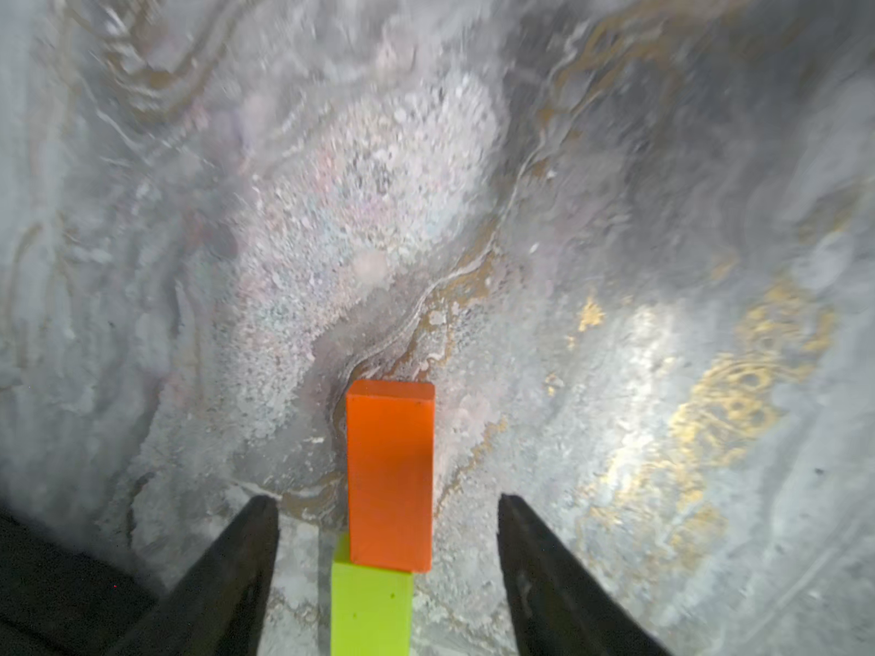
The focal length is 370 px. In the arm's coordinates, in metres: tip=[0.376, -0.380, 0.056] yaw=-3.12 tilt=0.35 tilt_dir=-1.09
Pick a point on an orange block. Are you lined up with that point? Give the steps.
Orange block: pixel (390, 474)
Going straight down, the gripper lands at: (402, 458)
Gap right in the picture ≈ -0.004 m
Gap up in the picture ≈ -0.006 m
Picture right, in the arm's axes = (cos(yaw), sin(yaw)) = (cos(-3.12), sin(-3.12)) = (-1.000, -0.022)
Picture up, in the arm's axes = (-sin(yaw), cos(yaw)) = (0.022, -1.000)
Move = gap right · picture right + gap up · picture up = -0.004 · (-1.000, -0.022) + (-0.006) · (0.022, -1.000) = (0.004, 0.006) m
Goal = tip + move = (0.376, -0.380) + (0.004, 0.006) = (0.380, -0.374) m
Length of the move = √(0.004² + 0.006²) = 0.007 m
Lined up (within 0.02 m)? 0.007 < 0.02, so yes
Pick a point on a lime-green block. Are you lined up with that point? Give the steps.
Lime-green block: pixel (370, 608)
Going straight down, the gripper lands at: (402, 458)
Gap right in the picture ≈ -0.011 m
Gap up in the picture ≈ -0.058 m
Picture right, in the arm's axes = (cos(yaw), sin(yaw)) = (cos(-3.12), sin(-3.12)) = (-1.000, -0.022)
Picture up, in the arm's axes = (-sin(yaw), cos(yaw)) = (0.022, -1.000)
Move = gap right · picture right + gap up · picture up = -0.011 · (-1.000, -0.022) + (-0.058) · (0.022, -1.000) = (0.010, 0.058) m
Goal = tip + move = (0.376, -0.380) + (0.010, 0.058) = (0.386, -0.322) m
Length of the move = √(0.010² + 0.058²) = 0.059 m
Lined up (within 0.02 m)? 0.059 ≥ 0.02, so no
